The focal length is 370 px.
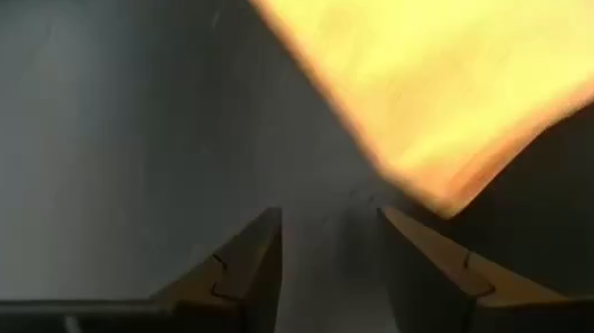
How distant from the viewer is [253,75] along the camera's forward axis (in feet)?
0.548

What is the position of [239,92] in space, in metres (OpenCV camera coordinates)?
(-0.026, -0.034, 0.169)

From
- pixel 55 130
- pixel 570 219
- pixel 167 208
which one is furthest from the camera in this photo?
pixel 55 130

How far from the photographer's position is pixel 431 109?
13.2 centimetres

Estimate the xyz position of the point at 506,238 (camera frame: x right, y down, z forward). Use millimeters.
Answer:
(73, 25, 127)

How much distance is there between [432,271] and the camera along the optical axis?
0.071m

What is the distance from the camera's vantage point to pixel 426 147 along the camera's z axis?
5.18 inches

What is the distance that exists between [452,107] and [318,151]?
5.5 cm

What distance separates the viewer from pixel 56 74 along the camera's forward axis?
21.0 cm

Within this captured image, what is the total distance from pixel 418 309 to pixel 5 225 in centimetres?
24.4

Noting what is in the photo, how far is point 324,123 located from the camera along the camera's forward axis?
0.507 feet

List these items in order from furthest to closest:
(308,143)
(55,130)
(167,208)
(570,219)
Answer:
(55,130)
(167,208)
(308,143)
(570,219)

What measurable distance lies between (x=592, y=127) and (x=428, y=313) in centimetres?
9.5

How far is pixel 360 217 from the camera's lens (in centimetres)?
14.7

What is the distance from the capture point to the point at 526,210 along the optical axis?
4.93 inches

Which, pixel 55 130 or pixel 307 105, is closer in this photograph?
pixel 307 105

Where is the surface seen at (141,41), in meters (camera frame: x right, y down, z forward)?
(-0.081, -0.065, 0.190)

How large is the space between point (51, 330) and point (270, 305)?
0.052 m

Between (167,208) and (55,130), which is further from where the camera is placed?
(55,130)

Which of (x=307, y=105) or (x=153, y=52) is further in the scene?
(x=153, y=52)

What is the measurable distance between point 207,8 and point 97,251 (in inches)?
5.41

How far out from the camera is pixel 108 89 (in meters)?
0.196

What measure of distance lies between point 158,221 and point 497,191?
149 millimetres
